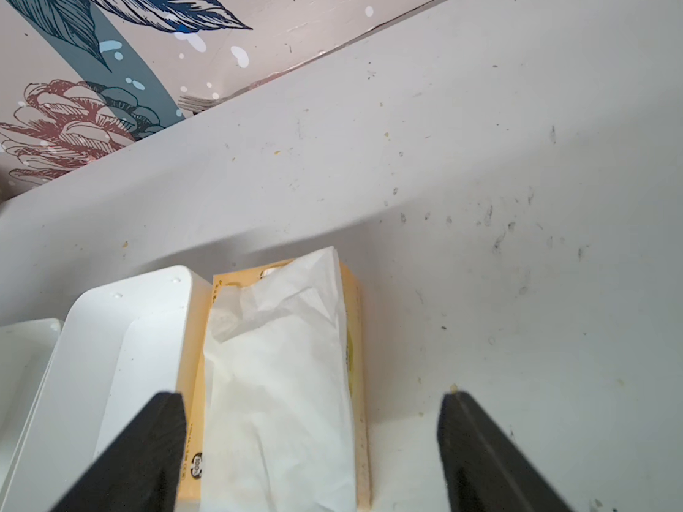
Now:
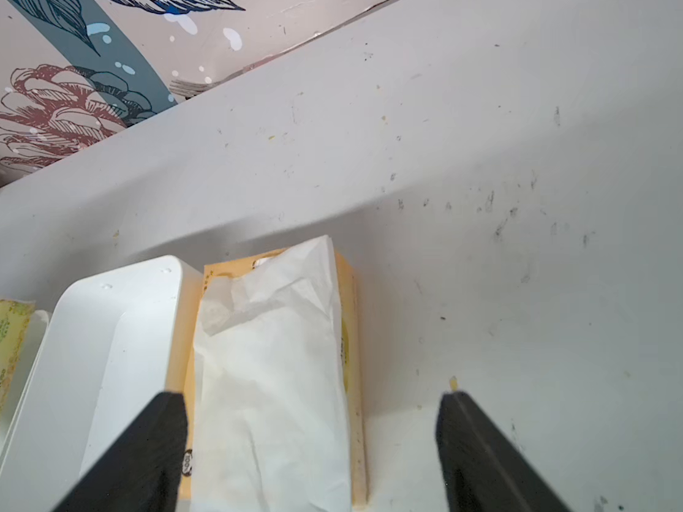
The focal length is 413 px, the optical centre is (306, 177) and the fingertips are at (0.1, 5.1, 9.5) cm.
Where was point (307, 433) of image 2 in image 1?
[314, 436]
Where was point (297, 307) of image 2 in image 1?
[304, 315]
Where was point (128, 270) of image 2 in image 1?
[139, 279]
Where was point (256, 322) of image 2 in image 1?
[264, 329]
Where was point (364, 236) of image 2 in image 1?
[368, 248]
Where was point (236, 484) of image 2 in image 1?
[245, 485]
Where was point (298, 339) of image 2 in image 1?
[305, 346]
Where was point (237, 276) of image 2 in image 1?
[246, 285]
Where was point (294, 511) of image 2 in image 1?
[301, 511]
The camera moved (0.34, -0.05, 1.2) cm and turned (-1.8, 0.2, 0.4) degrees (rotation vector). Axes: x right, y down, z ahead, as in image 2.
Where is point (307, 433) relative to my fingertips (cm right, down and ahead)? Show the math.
Same point in image 1: (314, 436)
Lens distortion: small, but non-square pixels can throw off triangulation
Depth ≈ 19.1 cm
Right of the camera ≈ 0.0 cm
Down from the camera ≈ 11.1 cm
Offset = (right, down, depth) - fingertips = (0.0, 11.1, 19.1) - (0.1, 5.1, 9.5) = (-0.1, 6.0, 9.6) cm
Between the fingers? no
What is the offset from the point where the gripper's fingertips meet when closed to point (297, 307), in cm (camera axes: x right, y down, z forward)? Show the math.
Same point in image 1: (304, 315)
Lens distortion: small
Without the rotation = (304, 315) rotated by (1.8, -0.2, -0.4) degrees = (303, 301)
Parallax in x = 303 - 297 = 6 px, too small to triangulate
Depth ≈ 21.7 cm
Right of the camera ≈ -0.5 cm
Down from the camera ≈ 6.4 cm
Offset = (right, down, depth) - fingertips = (-0.5, 6.4, 21.7) - (0.1, 5.1, 9.5) = (-0.6, 1.3, 12.2) cm
Between the fingers? no
